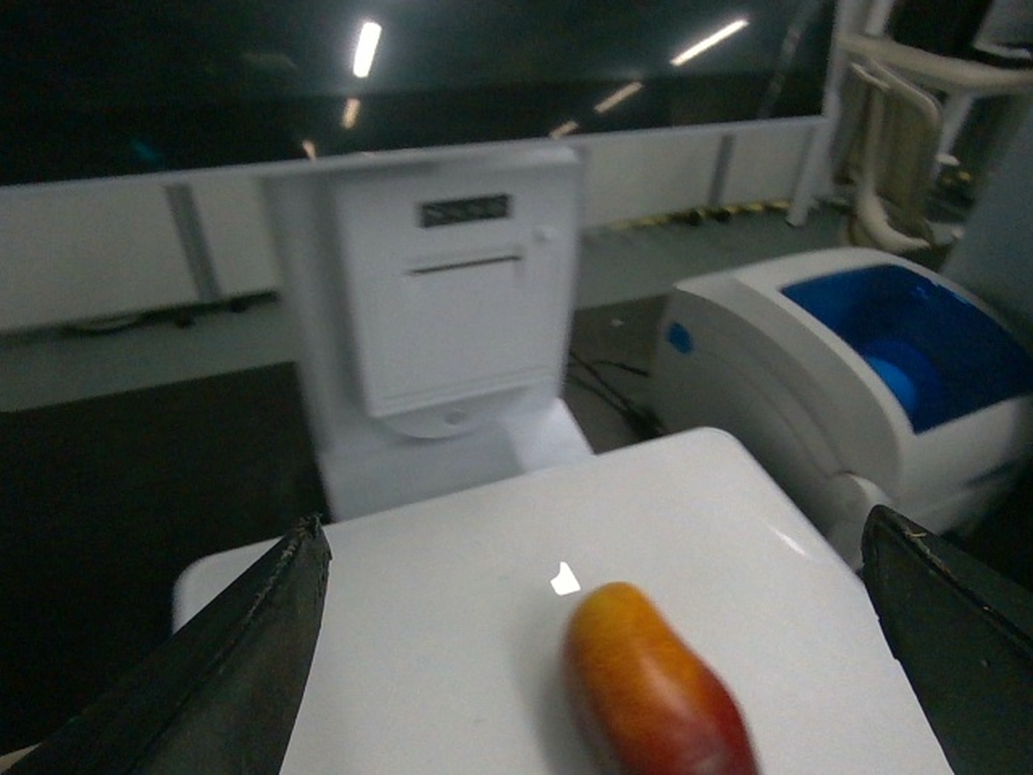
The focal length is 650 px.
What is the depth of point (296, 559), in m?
0.088
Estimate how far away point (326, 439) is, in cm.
41.1
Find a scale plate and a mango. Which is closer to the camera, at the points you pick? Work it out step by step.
Scale plate: pixel (420, 645), depth ≈ 31.6 cm
Mango: pixel (656, 688), depth ≈ 25.2 cm
Compare the depths: 25.2 < 31.6
Answer: mango
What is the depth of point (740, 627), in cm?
33.6
